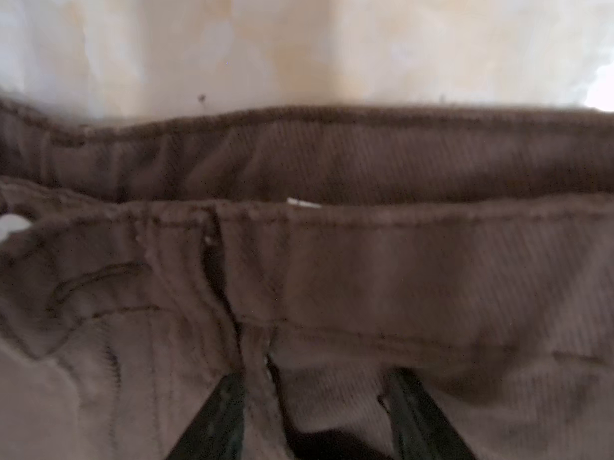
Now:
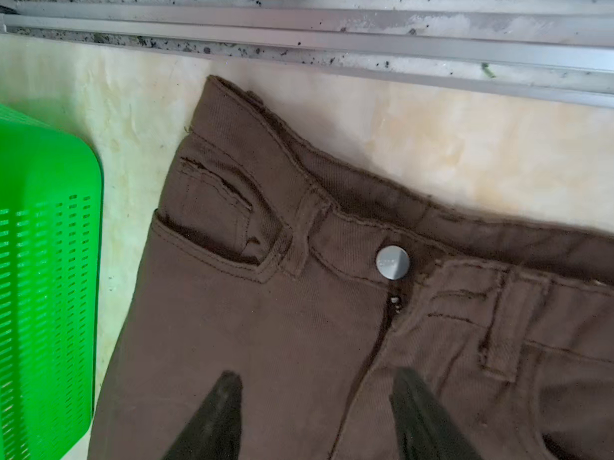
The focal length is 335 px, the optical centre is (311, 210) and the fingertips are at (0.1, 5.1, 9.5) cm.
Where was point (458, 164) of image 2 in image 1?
[232, 14]
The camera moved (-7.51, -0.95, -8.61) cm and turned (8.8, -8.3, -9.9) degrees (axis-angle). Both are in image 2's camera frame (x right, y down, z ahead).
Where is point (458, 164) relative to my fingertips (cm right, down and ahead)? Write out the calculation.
In image 1: (232, 14)
Lens distortion: small
Corrected for the turn = (232, 14) rotated by (-8.8, 8.3, 9.9) degrees = (313, 75)
Shift in x = 313 − 458 = -145 px
Pixels from centre = 313 − 311 = 2 px
Depth = (focal length × move right − pixels from centre × move ahead) ÷ shift = (335 × (-7.51) − 2 × (-8.61)) ÷ (-145) = (-2515.85 − (-17.22)) ÷ (-145) = -2498.63 ÷ (-145) = 17.2 cm
Right of the camera ≈ 7.6 cm
Down from the camera ≈ -2.2 cm
Offset = (right, down, depth) − fingertips = (7.6, -2.2, 17.2) − (0.1, 5.1, 9.5) = (7.5, -7.3, 7.7) cm
Between the fingers? no
